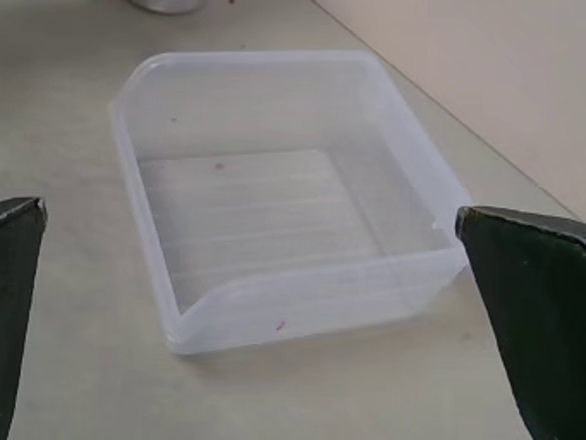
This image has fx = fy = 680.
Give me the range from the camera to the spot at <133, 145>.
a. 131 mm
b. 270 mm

b.

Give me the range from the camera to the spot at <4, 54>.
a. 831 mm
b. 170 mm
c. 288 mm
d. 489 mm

c.

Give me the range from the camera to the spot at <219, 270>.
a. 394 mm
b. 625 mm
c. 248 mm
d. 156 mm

c.

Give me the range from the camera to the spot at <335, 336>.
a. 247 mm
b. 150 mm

a.

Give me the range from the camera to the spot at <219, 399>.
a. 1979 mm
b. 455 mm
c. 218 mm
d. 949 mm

c.

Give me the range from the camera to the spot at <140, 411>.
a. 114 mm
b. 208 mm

b.

